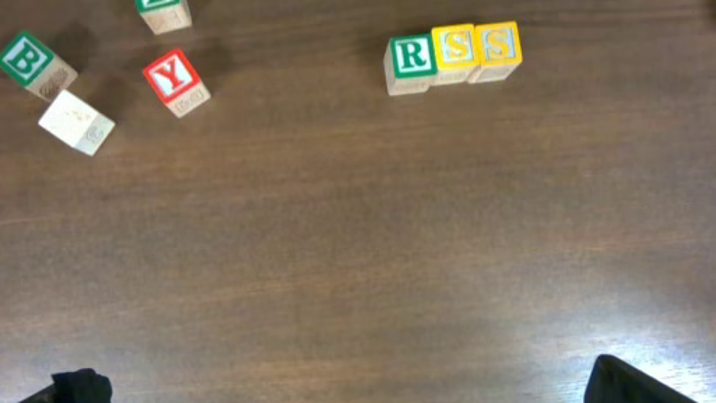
If the box drawn around the yellow-faced wooden cube at column 453, row 37 is expanded until it covers the red-edged cube at column 171, row 74 too, which vertical edge of the box stays where it was, the left or right one? Answer: right
Which side of centre would the red-edged cube at column 171, row 74 appear on in a copy of this photo wrongly mirrored left-to-right twice, right or left? Answer: left
